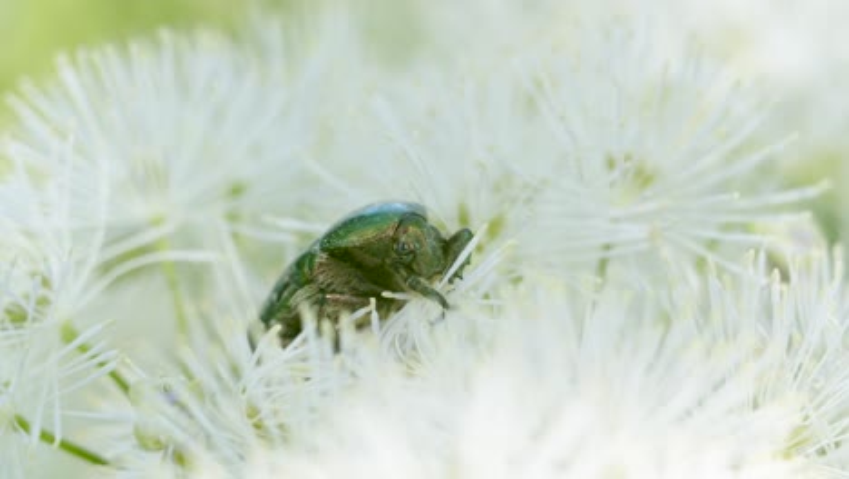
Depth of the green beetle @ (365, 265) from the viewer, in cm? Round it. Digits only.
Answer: 16
